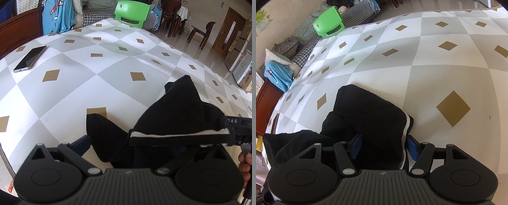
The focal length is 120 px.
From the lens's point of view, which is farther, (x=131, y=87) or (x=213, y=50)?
(x=213, y=50)

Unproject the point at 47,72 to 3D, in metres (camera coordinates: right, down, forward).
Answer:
(-0.223, -0.100, 0.254)

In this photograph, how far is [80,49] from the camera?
373mm

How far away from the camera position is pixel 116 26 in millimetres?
689

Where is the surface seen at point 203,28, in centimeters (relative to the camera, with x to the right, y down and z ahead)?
(253.1, -270.2, 266.3)

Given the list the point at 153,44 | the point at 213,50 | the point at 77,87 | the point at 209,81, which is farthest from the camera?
the point at 213,50

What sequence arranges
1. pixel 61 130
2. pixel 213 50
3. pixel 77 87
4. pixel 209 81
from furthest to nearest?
pixel 213 50, pixel 209 81, pixel 77 87, pixel 61 130

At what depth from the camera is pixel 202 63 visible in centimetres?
64.3

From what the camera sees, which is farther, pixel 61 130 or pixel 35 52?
pixel 35 52

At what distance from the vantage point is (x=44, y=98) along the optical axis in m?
0.215

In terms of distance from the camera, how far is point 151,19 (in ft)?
4.250

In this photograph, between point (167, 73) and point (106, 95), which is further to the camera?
point (167, 73)

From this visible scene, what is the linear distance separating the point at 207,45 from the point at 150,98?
161.22 inches

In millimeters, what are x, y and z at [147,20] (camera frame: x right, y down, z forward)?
(259, -1180, 1242)

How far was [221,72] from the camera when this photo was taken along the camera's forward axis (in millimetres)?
1518

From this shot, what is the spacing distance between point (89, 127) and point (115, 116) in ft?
0.203

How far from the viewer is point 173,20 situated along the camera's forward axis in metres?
1.560

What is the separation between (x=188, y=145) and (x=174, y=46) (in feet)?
6.219

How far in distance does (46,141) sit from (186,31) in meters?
4.286

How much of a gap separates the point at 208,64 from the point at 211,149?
2.069 meters

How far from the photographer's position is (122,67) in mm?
356

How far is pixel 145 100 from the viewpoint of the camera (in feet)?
0.954

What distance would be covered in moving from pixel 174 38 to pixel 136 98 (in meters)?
2.282
